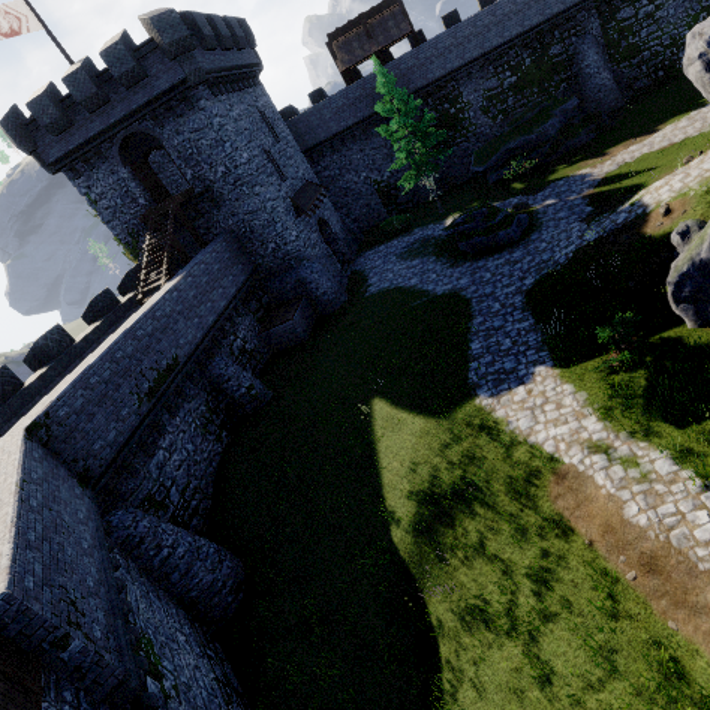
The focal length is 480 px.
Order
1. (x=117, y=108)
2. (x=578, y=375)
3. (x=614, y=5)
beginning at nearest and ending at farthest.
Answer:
1. (x=578, y=375)
2. (x=117, y=108)
3. (x=614, y=5)

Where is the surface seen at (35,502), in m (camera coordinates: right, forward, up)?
(-6.66, 11.10, -3.01)

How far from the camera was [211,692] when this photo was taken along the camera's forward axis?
13.2 m

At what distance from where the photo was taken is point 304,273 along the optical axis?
92.8ft

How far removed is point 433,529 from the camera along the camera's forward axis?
46.4ft

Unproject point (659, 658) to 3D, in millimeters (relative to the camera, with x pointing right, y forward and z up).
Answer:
(5713, 9091, -5593)

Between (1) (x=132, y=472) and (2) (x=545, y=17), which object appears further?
(2) (x=545, y=17)

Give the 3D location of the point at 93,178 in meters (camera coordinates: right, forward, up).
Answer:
(-14.55, 27.37, 10.03)

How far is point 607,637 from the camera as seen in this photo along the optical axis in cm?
988

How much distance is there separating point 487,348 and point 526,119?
22349 millimetres

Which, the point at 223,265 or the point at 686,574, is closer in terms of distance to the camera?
the point at 686,574

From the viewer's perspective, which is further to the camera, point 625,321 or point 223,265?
point 223,265

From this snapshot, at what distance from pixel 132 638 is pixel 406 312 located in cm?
1634

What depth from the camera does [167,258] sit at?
23772 mm

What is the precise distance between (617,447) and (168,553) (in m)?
13.7

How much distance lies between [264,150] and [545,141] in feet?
60.7

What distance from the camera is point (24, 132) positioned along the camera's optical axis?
84.6 feet

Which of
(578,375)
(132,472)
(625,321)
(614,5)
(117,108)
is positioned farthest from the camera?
(614,5)

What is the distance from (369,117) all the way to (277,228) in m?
14.9

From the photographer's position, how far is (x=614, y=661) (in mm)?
9467

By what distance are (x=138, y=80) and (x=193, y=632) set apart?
23.8m

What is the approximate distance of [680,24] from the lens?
29709mm

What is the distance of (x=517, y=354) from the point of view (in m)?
16.3
